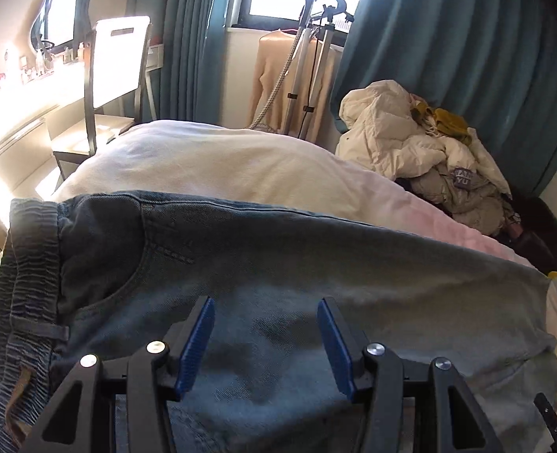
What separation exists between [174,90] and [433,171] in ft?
4.67

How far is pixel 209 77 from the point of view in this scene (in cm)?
115.9

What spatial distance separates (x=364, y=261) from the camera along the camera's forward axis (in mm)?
224

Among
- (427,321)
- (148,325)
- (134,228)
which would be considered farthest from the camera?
(427,321)

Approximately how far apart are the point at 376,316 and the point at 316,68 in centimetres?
99.9

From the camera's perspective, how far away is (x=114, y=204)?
0.16 m

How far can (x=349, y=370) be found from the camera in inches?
2.74

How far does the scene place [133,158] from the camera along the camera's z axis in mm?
271

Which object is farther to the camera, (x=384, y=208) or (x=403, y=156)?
(x=403, y=156)

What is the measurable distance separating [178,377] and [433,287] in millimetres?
275

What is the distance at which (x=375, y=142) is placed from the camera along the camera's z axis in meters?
0.77

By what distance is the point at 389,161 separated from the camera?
2.509 feet

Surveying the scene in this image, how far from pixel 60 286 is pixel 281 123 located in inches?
49.97

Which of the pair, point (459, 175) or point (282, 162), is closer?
point (282, 162)

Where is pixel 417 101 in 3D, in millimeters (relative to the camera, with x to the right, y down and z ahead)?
(662, -596, 891)

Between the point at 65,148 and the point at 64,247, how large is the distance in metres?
0.96

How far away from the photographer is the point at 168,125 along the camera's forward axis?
1.165ft

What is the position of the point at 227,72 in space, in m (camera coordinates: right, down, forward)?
(-0.282, -0.914, 1.191)

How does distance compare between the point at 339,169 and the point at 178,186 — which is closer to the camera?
the point at 178,186

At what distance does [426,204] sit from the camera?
1.234 feet

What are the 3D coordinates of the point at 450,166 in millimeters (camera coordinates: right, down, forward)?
(665, -239, 737)

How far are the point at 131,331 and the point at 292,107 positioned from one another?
1205 mm

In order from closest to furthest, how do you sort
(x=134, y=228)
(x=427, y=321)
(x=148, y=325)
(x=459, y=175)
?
(x=148, y=325) < (x=134, y=228) < (x=427, y=321) < (x=459, y=175)
